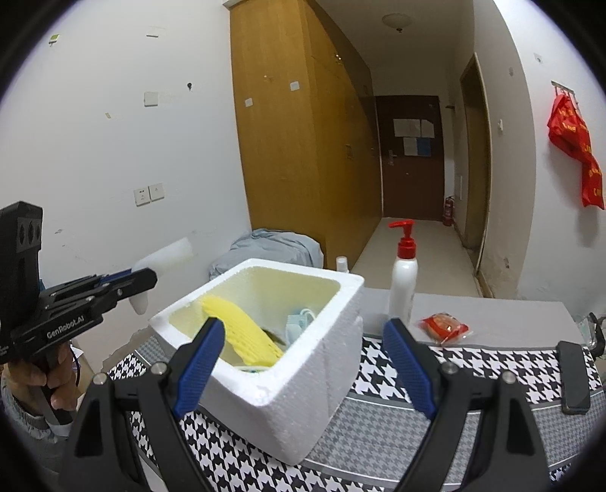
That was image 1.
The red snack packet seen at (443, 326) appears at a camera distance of thirteen inches.
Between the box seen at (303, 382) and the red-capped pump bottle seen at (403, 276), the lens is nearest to the box.
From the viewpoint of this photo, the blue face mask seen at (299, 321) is eleven inches away.
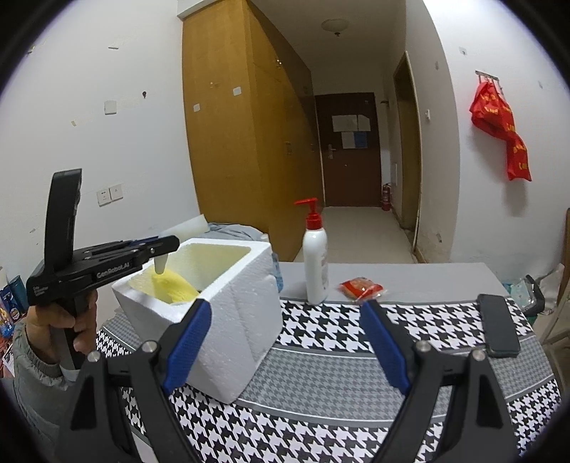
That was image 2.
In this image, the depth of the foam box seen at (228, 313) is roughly nine inches.
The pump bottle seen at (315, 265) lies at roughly fifteen inches from the camera.
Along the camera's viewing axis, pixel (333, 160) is one hundred forty-one inches out.
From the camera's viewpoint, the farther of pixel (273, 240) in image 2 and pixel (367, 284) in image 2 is pixel (273, 240) in image 2.
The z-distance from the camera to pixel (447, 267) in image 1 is seventy-nine inches.
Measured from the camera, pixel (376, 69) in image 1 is one hundred six inches away.
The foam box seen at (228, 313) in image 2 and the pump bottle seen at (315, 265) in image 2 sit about eight inches from each other.
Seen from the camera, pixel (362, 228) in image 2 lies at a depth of one hundred eleven inches.
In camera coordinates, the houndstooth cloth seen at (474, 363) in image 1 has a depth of ten inches.
